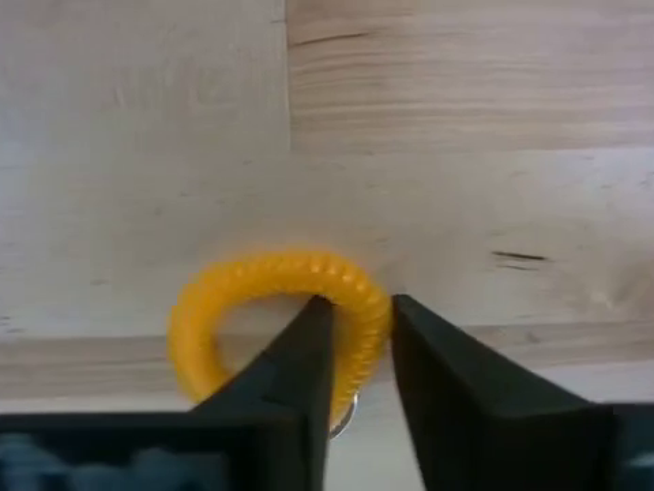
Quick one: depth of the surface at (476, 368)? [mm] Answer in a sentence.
The surface at (476, 368) lies at roughly 70 mm from the camera.
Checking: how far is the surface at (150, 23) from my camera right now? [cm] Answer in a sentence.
The range from the camera to the surface at (150, 23) is 8.4 cm.
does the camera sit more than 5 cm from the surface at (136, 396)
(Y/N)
Y.
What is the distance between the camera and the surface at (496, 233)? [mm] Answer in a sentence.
The surface at (496, 233) has a depth from the camera of 101 mm.
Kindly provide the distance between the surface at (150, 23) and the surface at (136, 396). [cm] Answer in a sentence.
Between the surface at (150, 23) and the surface at (136, 396), the distance is 8.9 cm.
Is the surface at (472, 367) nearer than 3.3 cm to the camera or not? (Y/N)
N.
